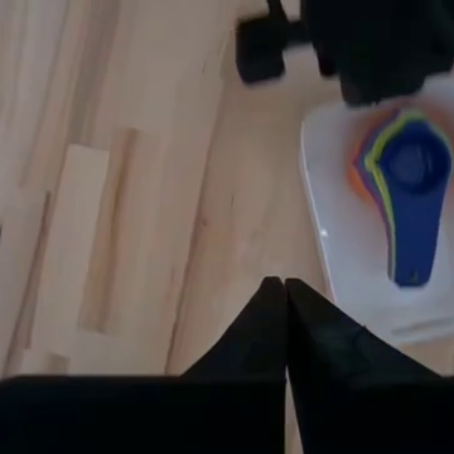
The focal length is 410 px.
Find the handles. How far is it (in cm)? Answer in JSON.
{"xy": [414, 259], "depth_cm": 34.5}
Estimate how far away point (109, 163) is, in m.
0.392
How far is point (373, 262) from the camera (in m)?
0.399
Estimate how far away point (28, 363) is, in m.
0.395
